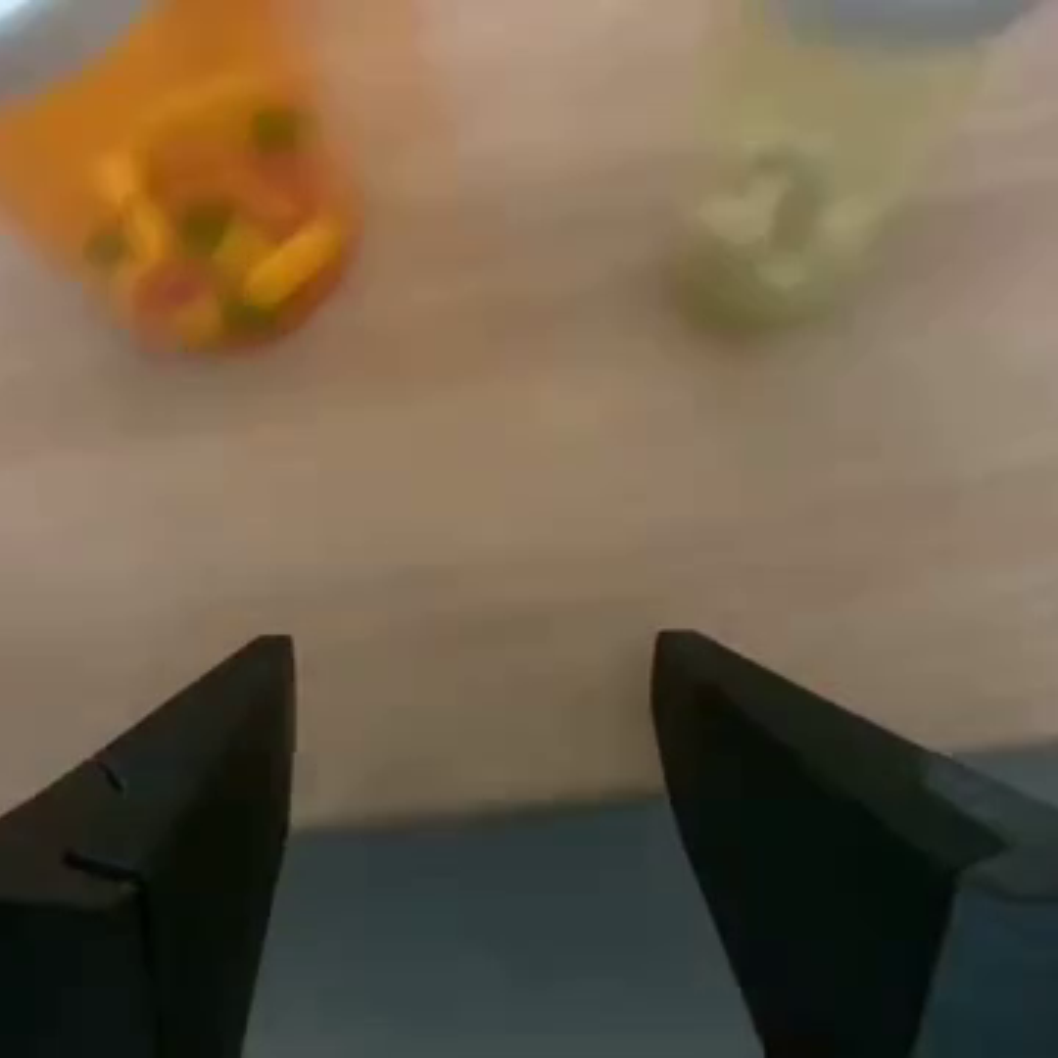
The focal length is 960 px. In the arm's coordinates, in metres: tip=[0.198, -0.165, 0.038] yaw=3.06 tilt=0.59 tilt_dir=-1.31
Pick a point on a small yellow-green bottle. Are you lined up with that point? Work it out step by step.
Small yellow-green bottle: pixel (844, 83)
Where the gripper would land: (504, 690)
Gap right in the image ≈ 0.044 m
Gap up in the image ≈ 0.075 m
Image right, in the arm's axes = (cos(yaw), sin(yaw)) = (cos(3.06), sin(3.06)) = (-0.997, 0.082)
Image up, in the arm's axes = (-sin(yaw), cos(yaw)) = (-0.082, -0.997)
Move = gap right × image right + gap up × image up = 0.044 × (-0.997, 0.082) + 0.075 × (-0.082, -0.997) = (-0.050, -0.071) m
New position = tip + move = (0.198, -0.165) + (-0.050, -0.071) = (0.148, -0.236) m
Length of the move = √((-0.050)² + (-0.071)²) = 0.087 m
Lined up (within 0.02 m)? 0.087 ≥ 0.02, so no
